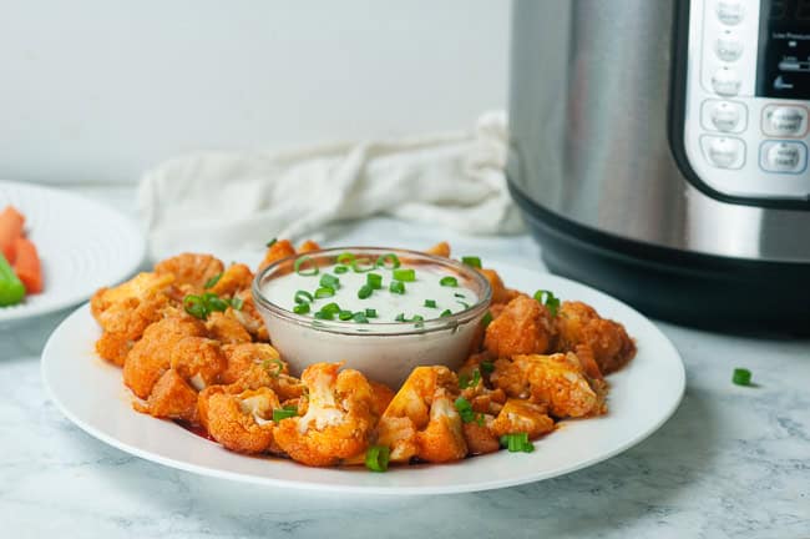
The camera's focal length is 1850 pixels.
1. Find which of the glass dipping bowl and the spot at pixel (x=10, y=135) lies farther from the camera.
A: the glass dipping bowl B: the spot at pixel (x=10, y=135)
B: the spot at pixel (x=10, y=135)
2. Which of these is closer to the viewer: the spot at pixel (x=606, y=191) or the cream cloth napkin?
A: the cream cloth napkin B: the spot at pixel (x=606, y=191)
B: the spot at pixel (x=606, y=191)
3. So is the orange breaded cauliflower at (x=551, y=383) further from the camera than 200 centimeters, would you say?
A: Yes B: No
B: No
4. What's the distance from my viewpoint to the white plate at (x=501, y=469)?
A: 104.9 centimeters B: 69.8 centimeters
B: 69.8 centimeters
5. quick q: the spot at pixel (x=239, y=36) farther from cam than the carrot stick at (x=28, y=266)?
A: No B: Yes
B: Yes
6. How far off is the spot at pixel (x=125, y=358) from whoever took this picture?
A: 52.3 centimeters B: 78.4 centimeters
B: 78.4 centimeters
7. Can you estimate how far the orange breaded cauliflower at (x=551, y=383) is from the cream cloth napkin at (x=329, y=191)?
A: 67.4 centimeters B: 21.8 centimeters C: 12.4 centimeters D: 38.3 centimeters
D: 38.3 centimeters
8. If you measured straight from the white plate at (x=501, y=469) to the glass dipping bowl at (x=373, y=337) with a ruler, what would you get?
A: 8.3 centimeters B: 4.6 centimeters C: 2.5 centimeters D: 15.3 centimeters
A: 8.3 centimeters
